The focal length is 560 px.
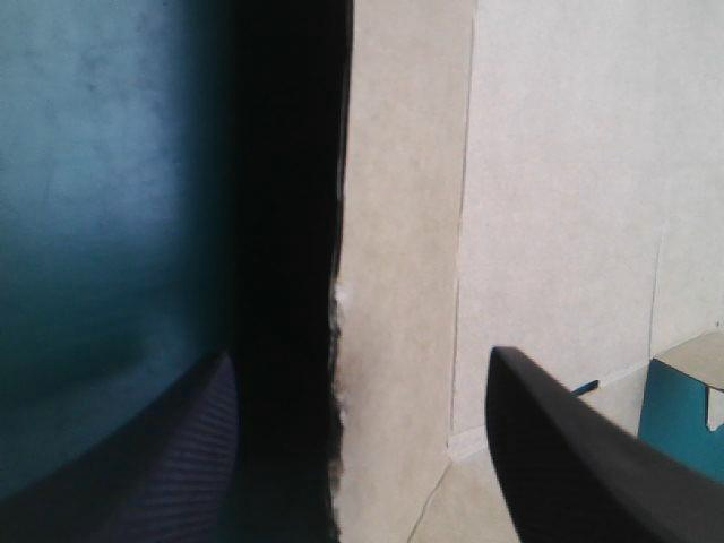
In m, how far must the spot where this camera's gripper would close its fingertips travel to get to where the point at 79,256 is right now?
0.07

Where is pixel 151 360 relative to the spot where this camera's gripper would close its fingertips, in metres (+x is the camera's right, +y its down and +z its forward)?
(-0.050, -0.004, 0.013)

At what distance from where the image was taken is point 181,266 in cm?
13.5

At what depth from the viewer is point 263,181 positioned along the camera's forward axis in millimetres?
142

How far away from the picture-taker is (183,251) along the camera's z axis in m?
0.14

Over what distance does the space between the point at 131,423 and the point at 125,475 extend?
1.6 centimetres

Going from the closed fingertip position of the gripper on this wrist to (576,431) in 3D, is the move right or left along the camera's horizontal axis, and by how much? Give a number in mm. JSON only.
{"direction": "right", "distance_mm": 31}

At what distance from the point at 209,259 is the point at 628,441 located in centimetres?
9.8

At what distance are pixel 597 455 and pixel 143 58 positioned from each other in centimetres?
11.6

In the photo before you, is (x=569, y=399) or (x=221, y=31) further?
(x=221, y=31)

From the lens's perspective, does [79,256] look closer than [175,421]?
No

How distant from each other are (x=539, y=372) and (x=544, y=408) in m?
0.01

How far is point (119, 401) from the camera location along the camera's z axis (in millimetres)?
129

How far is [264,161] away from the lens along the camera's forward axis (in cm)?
14.1

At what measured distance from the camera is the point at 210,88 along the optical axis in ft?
0.44

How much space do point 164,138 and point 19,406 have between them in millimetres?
64

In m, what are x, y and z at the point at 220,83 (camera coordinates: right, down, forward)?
(-0.033, -0.038, 0.135)

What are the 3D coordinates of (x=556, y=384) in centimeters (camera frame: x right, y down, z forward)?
(3.5, 2.5, 9.9)

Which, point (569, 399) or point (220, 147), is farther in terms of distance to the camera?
point (220, 147)

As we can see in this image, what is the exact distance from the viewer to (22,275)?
11.6 centimetres

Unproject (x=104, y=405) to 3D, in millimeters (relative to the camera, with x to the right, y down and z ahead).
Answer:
(-57, 37, 127)

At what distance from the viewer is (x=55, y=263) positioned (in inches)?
4.72

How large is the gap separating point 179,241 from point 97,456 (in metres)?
0.06

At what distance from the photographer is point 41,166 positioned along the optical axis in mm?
115
